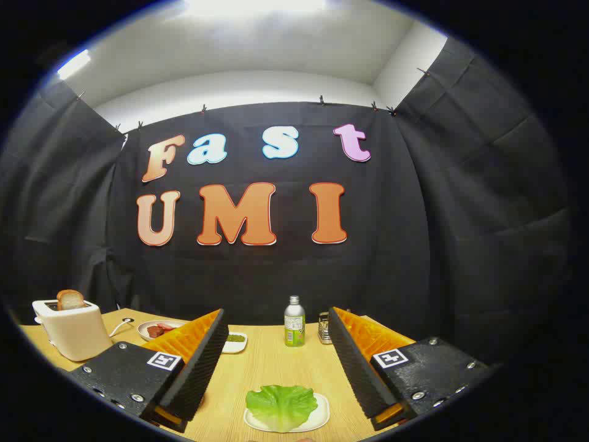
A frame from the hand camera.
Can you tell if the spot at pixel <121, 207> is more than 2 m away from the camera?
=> No
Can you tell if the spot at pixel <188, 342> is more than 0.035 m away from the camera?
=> Yes
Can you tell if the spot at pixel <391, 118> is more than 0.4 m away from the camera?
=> Yes
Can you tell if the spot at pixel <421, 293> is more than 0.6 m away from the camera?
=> Yes
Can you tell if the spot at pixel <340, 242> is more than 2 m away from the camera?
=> No
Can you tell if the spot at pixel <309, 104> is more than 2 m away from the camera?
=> No
